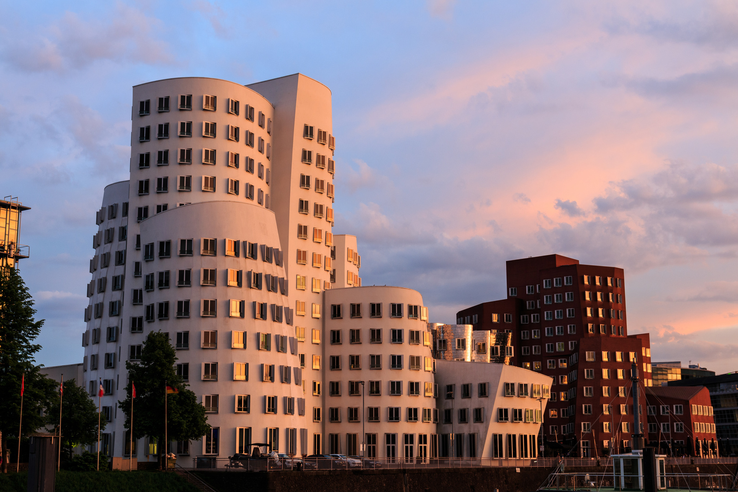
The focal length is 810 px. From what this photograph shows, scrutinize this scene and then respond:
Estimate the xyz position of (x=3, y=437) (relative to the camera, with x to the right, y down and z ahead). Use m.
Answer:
(-30.27, 15.82, 66.69)

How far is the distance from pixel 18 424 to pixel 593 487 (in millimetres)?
46386

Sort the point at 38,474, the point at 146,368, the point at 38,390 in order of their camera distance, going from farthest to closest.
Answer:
the point at 146,368 → the point at 38,390 → the point at 38,474

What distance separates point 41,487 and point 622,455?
152 ft

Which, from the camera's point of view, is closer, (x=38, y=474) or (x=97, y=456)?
(x=38, y=474)

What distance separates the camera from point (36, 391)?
66.6m

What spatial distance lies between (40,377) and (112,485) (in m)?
11.4

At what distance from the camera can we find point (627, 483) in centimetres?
5931

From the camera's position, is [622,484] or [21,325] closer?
[622,484]

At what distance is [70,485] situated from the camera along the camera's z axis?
62.1m

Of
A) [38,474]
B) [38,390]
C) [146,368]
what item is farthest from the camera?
[146,368]

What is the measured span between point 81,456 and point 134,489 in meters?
7.33

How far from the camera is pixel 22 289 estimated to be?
6919cm

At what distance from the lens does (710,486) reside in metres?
68.2

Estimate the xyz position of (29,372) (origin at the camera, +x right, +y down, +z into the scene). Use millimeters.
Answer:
(-28295, 10585, 67188)

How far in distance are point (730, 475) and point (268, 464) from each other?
39.8 m

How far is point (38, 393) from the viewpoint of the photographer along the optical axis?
219ft

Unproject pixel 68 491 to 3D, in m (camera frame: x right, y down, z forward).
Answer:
(-22.90, 18.73, 61.38)

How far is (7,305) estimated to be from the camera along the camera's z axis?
68.2 m

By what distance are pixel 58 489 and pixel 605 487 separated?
4193cm

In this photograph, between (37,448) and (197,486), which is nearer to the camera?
(37,448)

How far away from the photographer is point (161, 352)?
79.8 meters

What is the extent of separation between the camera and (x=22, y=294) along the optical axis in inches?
2714
